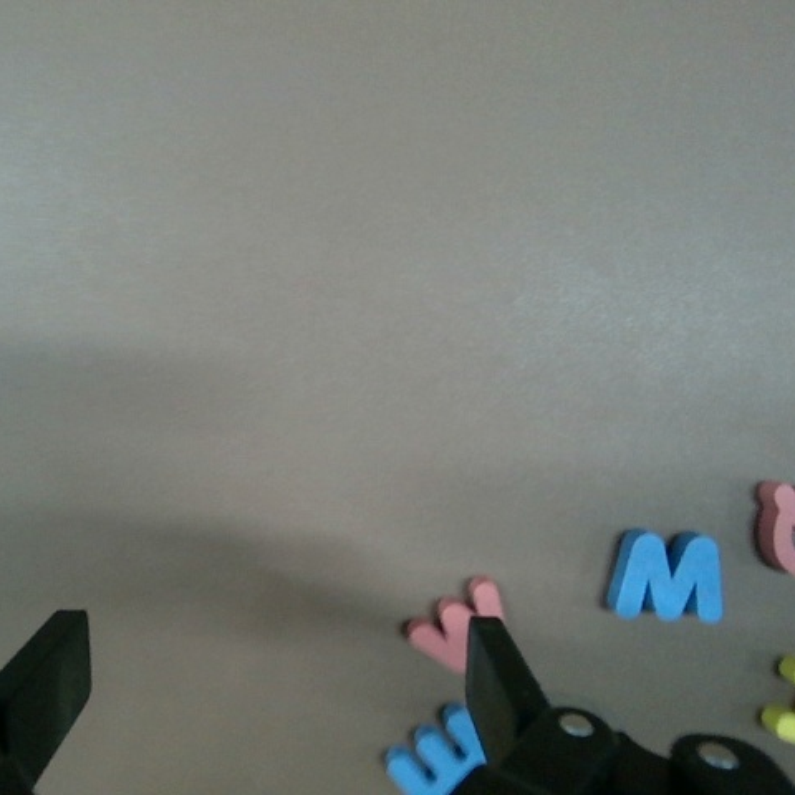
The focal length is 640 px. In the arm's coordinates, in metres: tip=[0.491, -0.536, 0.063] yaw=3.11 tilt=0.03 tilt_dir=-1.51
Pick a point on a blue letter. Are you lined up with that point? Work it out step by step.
Blue letter: pixel (673, 580)
Spot straight below the gripper: (292, 562)
Offset right in the image ≈ 0.136 m
Offset up in the image ≈ -0.007 m
Image right, in the arm's axes = (cos(yaw), sin(yaw)) = (cos(3.11), sin(3.11)) = (-1.000, 0.032)
Image up, in the arm's axes = (-sin(yaw), cos(yaw)) = (-0.032, -1.000)
Move = offset right × image right + offset up × image up = 0.136 × (-1.000, 0.032) + (-0.007) × (-0.032, -1.000) = (-0.136, 0.011) m
Goal = tip + move = (0.491, -0.536) + (-0.136, 0.011) = (0.355, -0.525) m
Length of the move = √((-0.136)² + 0.011²) = 0.136 m
Lined up (within 0.02 m)? 0.136 ≥ 0.02, so no
